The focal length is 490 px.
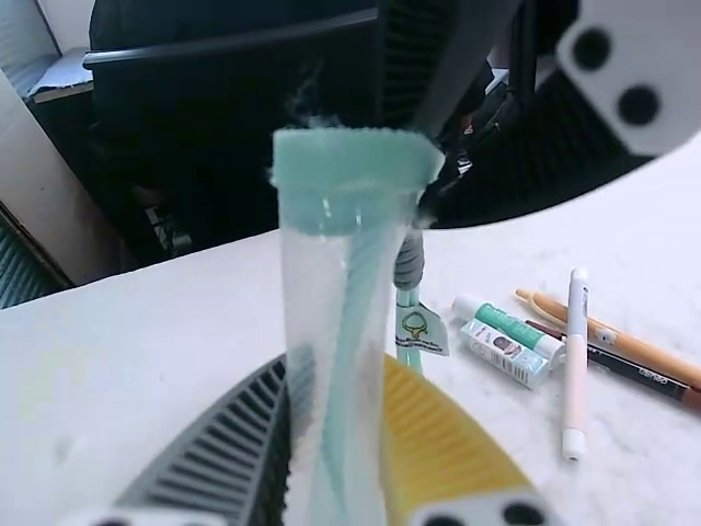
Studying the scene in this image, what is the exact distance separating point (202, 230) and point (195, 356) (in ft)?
1.47

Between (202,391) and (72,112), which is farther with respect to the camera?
(72,112)

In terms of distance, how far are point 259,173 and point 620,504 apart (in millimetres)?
560

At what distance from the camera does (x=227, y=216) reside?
756 millimetres

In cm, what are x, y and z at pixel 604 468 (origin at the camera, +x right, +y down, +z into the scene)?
(13.0, 10.3, 25.4)

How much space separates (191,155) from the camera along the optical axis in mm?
659

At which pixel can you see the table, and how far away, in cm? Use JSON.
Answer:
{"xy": [130, 350], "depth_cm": 39.9}

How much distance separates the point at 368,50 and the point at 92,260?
892 millimetres

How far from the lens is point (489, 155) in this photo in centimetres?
11.1

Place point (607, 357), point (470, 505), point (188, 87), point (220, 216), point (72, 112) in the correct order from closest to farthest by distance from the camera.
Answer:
1. point (470, 505)
2. point (607, 357)
3. point (188, 87)
4. point (220, 216)
5. point (72, 112)

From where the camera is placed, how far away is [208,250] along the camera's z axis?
50.2cm

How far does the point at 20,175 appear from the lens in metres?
0.99

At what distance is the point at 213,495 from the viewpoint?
0.10 m

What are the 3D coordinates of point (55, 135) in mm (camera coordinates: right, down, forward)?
(-763, -340, 1286)

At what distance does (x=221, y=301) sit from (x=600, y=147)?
0.38 m

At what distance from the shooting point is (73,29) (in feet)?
5.56

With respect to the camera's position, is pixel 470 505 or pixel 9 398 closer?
pixel 470 505

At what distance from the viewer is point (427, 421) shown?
127 millimetres
